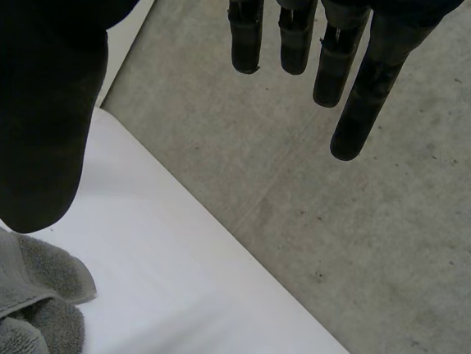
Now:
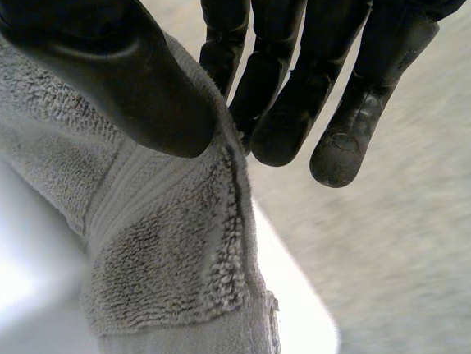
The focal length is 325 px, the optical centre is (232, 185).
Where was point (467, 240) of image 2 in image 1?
out of view
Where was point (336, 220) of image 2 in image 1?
[433, 338]
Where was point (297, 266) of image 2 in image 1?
out of view
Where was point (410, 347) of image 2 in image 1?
out of view
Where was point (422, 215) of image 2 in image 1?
out of view
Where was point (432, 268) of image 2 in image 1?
out of view
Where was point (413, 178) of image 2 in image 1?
out of view
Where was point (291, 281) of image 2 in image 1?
out of view
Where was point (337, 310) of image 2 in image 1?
out of view
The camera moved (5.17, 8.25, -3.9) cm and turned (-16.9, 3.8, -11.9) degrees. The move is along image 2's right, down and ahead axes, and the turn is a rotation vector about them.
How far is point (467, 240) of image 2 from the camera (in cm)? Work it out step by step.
Same point in image 1: out of view, so can't triangulate
Estimated depth ≈ 59.9 cm
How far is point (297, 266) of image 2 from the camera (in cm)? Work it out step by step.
Same point in image 1: out of view, so can't triangulate
Estimated depth ≈ 75.7 cm
